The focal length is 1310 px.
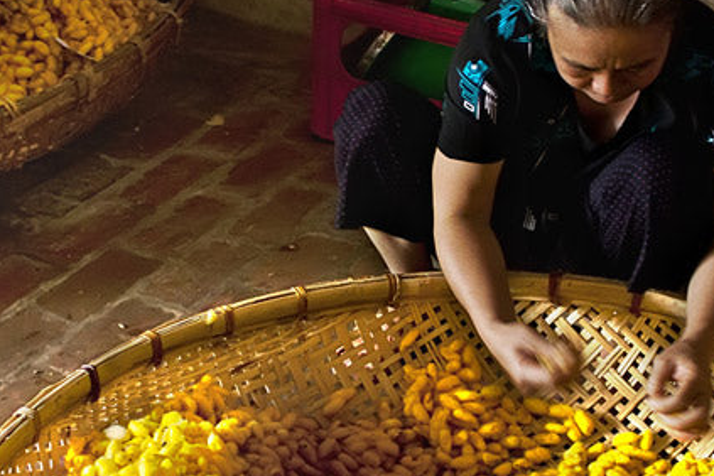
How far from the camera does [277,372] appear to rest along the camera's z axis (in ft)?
6.94

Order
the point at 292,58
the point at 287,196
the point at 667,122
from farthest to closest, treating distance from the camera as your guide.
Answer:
the point at 292,58 > the point at 287,196 > the point at 667,122

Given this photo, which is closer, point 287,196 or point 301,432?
point 301,432

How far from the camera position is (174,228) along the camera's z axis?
10.8ft

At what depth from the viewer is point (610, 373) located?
216 centimetres

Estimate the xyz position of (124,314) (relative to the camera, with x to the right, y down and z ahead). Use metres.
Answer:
(-0.53, 0.17, 2.96)

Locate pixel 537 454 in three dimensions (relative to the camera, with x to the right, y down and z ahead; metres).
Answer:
(0.29, 0.34, 2.08)

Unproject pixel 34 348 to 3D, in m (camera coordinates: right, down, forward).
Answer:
(-0.70, 0.24, 2.85)

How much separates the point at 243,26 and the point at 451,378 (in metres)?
2.50

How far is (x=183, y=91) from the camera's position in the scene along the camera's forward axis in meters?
3.99

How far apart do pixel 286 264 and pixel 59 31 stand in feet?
2.96

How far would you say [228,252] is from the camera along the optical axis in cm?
320

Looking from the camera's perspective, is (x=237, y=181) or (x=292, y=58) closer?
(x=237, y=181)

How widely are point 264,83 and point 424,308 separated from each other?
1.96m

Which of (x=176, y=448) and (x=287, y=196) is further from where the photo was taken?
(x=287, y=196)

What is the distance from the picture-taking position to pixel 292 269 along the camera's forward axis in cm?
313

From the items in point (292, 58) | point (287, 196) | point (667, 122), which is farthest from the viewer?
point (292, 58)

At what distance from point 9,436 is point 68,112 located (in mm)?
1583

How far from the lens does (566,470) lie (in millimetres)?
2018

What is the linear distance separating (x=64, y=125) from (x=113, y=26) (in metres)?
0.38

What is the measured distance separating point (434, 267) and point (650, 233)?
1.97 ft

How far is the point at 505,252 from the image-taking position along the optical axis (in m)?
2.50

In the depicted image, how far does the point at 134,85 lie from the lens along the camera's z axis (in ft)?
11.5
